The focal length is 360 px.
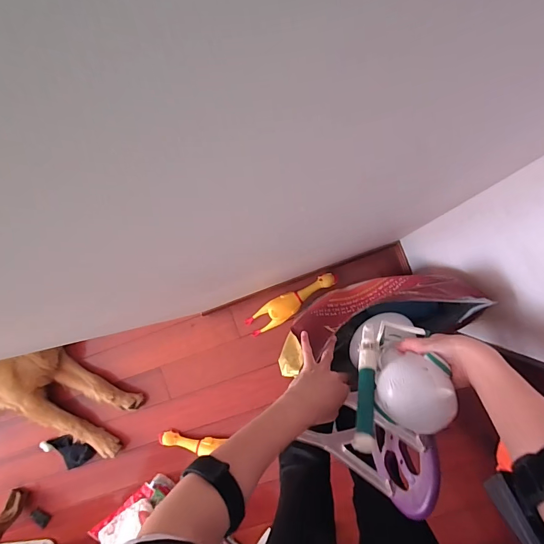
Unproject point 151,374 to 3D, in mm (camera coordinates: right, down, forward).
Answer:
(-434, 370, 1279)

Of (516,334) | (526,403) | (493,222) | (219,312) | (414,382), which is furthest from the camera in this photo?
(219,312)

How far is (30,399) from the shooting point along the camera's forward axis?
1.246m

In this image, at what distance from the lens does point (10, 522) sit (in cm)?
128.8

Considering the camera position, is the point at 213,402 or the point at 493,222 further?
the point at 213,402

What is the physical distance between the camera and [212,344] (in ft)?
4.162

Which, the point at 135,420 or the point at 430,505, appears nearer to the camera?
the point at 430,505

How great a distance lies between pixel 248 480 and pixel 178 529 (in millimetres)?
84

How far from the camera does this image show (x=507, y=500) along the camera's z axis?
0.332 m

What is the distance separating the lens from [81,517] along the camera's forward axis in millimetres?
1401

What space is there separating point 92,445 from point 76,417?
115 millimetres

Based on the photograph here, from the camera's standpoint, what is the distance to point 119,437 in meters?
1.265

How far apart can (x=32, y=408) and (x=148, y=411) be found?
397 mm

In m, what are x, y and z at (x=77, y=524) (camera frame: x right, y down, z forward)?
(-0.756, 0.983, 1.382)

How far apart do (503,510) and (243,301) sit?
946 mm

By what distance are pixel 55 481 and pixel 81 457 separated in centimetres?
32.2

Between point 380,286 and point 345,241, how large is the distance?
0.453 ft

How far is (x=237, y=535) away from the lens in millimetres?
1203

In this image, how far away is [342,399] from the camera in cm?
50.0

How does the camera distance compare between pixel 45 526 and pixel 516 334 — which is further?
pixel 45 526

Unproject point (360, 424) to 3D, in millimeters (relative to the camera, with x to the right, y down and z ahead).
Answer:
(111, 192, 446)

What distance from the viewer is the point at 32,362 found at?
1240 millimetres

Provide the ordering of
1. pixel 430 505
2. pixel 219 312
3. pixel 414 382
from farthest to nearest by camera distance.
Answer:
pixel 219 312, pixel 430 505, pixel 414 382
